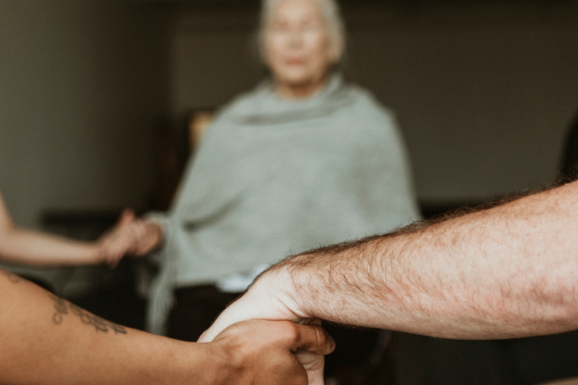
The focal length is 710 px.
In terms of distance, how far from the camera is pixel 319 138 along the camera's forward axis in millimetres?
2073

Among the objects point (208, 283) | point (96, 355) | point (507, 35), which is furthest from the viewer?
point (507, 35)

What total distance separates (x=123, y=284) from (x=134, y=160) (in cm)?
243

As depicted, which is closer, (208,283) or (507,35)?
(208,283)

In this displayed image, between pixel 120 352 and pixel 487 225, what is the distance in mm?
384

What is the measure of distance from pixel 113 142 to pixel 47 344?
21.4ft

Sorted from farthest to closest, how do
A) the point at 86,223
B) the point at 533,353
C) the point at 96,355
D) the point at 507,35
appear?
the point at 507,35
the point at 86,223
the point at 533,353
the point at 96,355

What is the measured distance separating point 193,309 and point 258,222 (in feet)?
1.33

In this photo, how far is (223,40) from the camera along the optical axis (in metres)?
9.91

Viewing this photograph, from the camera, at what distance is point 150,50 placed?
862 centimetres

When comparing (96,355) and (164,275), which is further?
(164,275)

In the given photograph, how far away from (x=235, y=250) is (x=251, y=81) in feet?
26.6

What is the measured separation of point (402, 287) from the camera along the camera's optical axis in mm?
735

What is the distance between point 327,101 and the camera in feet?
7.00

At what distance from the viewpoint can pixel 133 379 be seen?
0.73 metres

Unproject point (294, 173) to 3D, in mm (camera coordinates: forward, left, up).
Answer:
(2040, -14, 52)

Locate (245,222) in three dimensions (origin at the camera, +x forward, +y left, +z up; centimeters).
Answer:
(202, 12, -8)

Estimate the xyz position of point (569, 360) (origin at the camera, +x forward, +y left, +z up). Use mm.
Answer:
(1488, -563, -340)

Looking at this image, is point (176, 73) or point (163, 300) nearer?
point (163, 300)

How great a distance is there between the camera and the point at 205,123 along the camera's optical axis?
28.0 ft

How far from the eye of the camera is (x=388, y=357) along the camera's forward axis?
194cm

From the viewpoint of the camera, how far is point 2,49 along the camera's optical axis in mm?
4222

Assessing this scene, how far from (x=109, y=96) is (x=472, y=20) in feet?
17.4
